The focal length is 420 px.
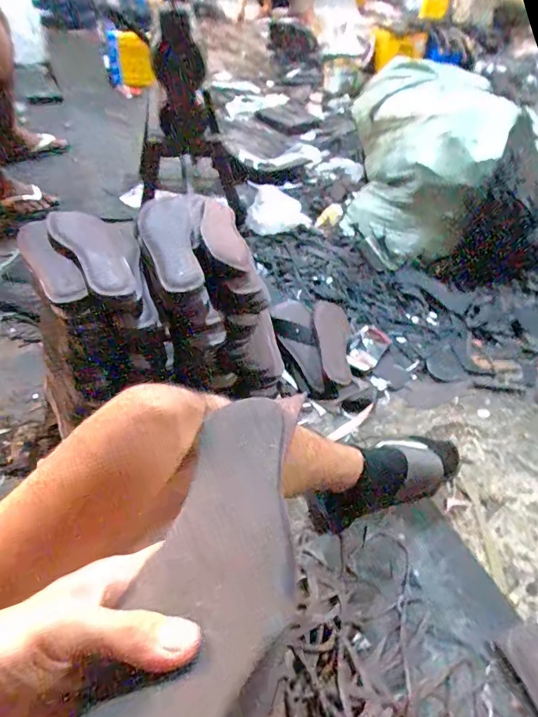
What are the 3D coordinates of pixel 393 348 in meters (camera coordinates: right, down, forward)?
(0.274, -0.022, 0.926)

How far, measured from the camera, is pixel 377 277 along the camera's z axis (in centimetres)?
105.5

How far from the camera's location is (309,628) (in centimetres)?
51.9

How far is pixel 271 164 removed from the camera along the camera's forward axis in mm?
1457

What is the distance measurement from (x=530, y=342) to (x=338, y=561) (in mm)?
660

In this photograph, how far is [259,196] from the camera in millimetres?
1171

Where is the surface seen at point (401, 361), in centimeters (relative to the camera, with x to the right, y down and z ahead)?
(28.4, 0.6, 90.5)

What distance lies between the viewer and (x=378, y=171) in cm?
123.7

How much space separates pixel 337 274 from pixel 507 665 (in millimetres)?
805

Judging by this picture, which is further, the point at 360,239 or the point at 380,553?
the point at 360,239

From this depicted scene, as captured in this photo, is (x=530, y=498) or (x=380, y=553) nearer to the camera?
(x=380, y=553)

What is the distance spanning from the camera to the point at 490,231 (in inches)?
41.29

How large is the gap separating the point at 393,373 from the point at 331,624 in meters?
0.500

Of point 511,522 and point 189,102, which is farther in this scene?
point 189,102

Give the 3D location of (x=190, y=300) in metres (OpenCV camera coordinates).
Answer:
(-0.119, -0.088, 0.644)

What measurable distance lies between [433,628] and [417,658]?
0.045 meters

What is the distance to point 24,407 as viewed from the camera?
82.4 cm

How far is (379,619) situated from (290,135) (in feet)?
5.594

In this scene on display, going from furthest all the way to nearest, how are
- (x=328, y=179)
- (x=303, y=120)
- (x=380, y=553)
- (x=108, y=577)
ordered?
(x=303, y=120), (x=328, y=179), (x=380, y=553), (x=108, y=577)

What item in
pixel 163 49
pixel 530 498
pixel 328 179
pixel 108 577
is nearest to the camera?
pixel 108 577

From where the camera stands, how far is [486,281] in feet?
3.438

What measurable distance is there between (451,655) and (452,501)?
223mm

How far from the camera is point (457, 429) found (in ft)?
2.553
